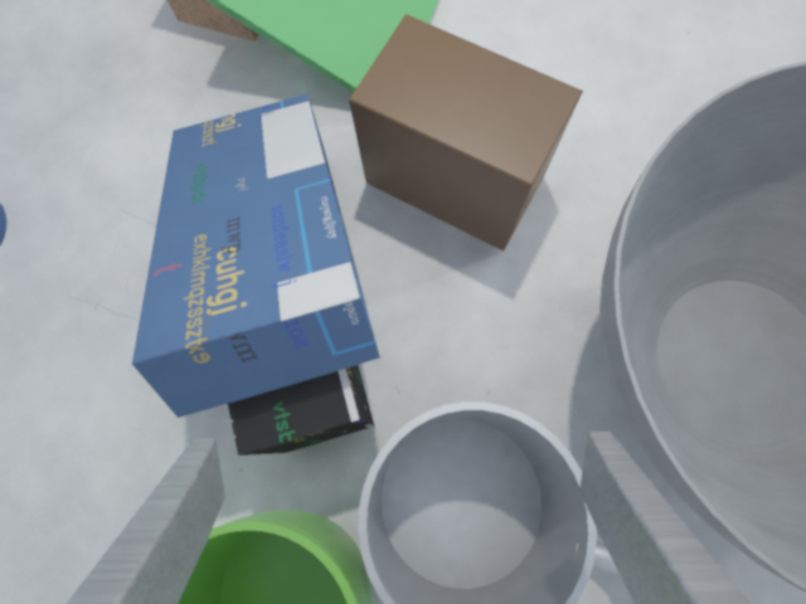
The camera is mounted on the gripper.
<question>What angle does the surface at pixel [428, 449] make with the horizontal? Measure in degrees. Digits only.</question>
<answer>0</answer>
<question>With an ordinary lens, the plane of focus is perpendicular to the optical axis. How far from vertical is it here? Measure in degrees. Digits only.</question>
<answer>75</answer>
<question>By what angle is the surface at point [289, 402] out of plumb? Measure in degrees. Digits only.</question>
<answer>90</answer>
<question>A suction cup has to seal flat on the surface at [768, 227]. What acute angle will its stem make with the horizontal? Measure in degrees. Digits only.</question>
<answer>41</answer>
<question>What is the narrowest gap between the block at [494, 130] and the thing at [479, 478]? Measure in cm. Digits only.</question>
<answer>9.6</answer>
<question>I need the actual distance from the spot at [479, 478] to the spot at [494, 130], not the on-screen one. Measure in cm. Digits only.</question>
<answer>17.3</answer>
